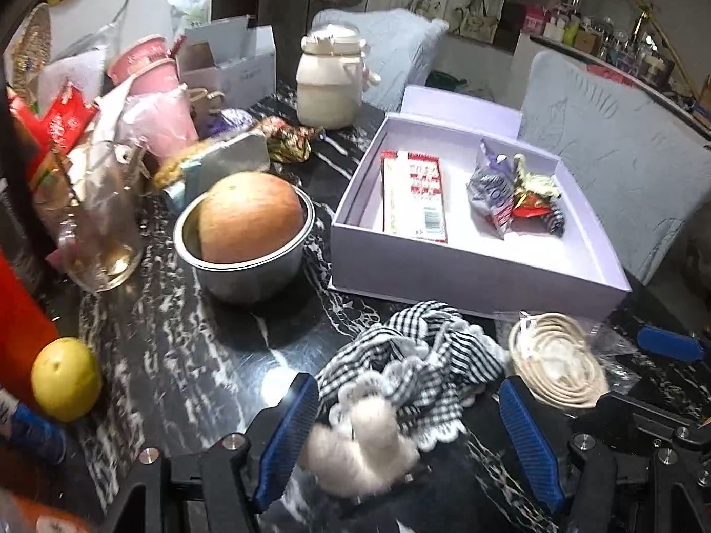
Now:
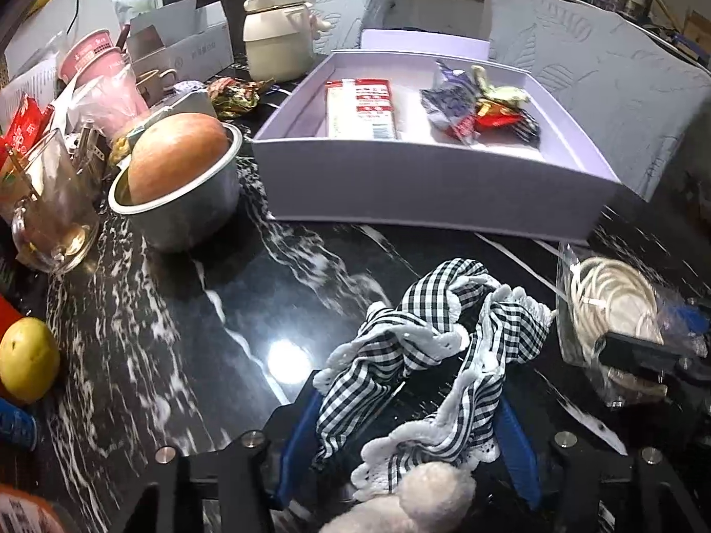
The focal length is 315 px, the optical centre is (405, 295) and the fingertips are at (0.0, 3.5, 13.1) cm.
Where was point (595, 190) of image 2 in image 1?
[607, 296]
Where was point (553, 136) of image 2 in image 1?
[577, 231]
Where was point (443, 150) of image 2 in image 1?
[489, 259]
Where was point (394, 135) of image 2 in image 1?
[443, 220]
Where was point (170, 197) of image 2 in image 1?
[251, 263]
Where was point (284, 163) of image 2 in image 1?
[354, 246]
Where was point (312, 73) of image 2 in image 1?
[369, 140]
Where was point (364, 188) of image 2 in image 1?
[422, 280]
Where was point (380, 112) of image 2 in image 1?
[431, 195]
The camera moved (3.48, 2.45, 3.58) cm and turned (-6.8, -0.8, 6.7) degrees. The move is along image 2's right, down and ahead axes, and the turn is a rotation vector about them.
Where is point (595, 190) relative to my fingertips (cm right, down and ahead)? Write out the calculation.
In image 1: (607, 296)
Lens distortion: too large to triangulate
Depth by eye ≈ 16.0 cm
Right of the camera ≈ 11.6 cm
Down from the camera ≈ -6.4 cm
From the fingertips = (right, down, depth) - fingertips = (11.6, -6.4, 16.0) - (0.0, 3.5, 13.1) = (11.6, -9.9, 2.9) cm
Between the fingers? no
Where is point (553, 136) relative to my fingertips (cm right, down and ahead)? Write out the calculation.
In image 1: (577, 231)
Lens distortion: too large to triangulate
Depth by eye ≈ 23.3 cm
Right of the camera ≈ 13.2 cm
Down from the camera ≈ -14.2 cm
From the fingertips = (right, down, depth) - fingertips = (13.2, -14.2, 23.3) - (0.0, 3.5, 13.1) = (13.2, -17.7, 10.2) cm
Between the fingers? no
